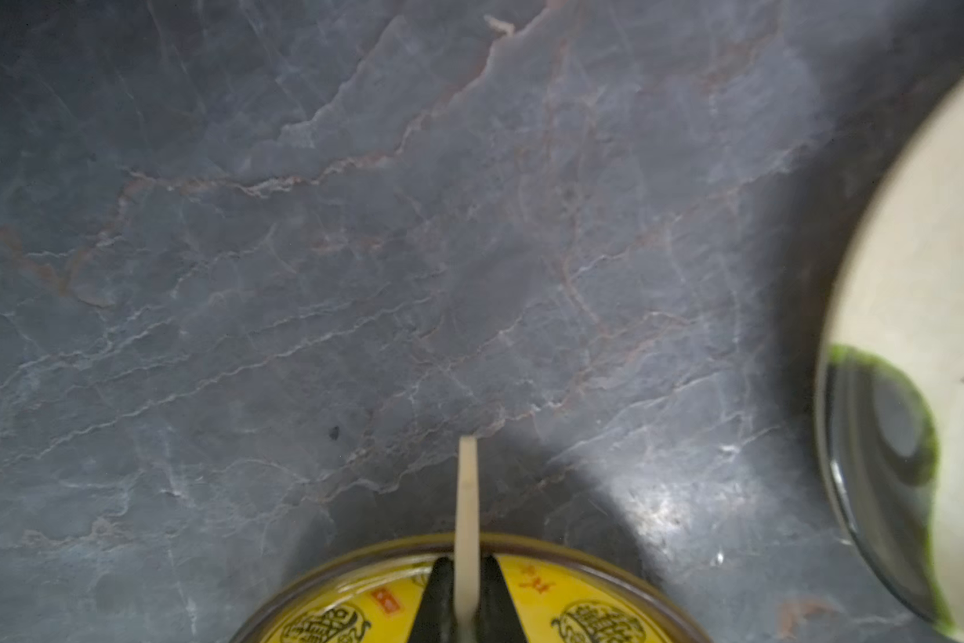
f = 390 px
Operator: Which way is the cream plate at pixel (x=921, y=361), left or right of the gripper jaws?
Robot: right
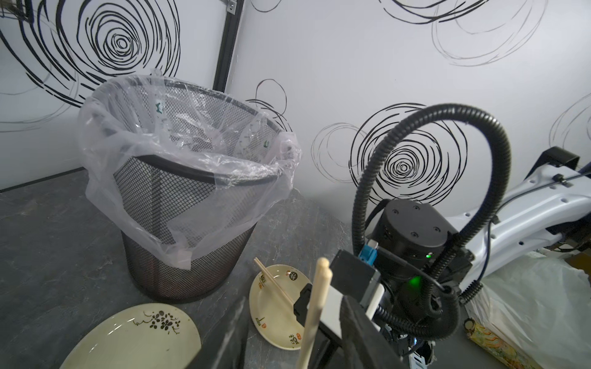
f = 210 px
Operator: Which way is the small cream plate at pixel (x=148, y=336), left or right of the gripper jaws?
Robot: left
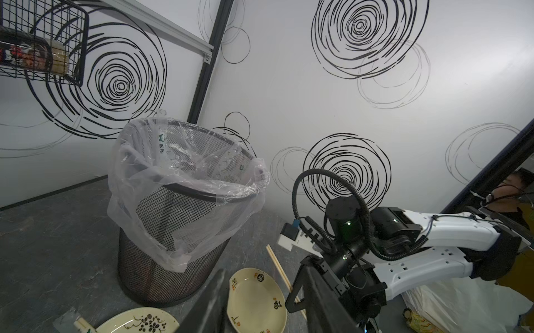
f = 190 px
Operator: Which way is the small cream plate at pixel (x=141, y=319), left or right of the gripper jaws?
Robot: left
